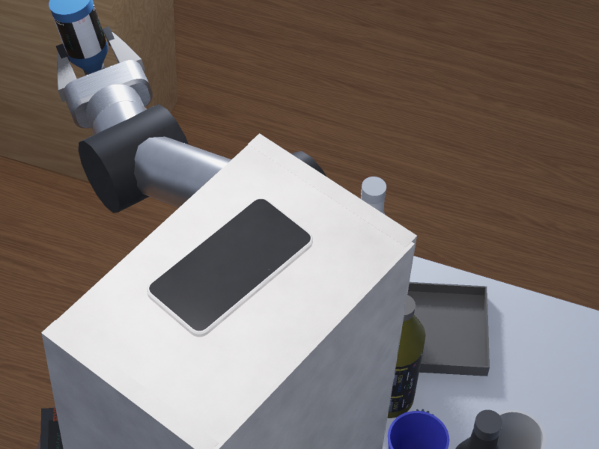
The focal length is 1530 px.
Q: In this image, is the bottle at 80,33 over 10 ft away from the camera? Yes or no?
A: no
Q: In this image, is the tray at 453,328 over 9 ft away from the camera? Yes or no?
A: no
Q: In this image, is the phone at 229,267 over 10 ft away from the camera? Yes or no?
A: no
Q: In this image, is the spot at pixel 520,304 over 3 ft away from the camera? Yes or no?
A: yes
Q: In this image, is the spot at pixel 259,184 over 8.3 ft away from the camera? Yes or no?
A: no
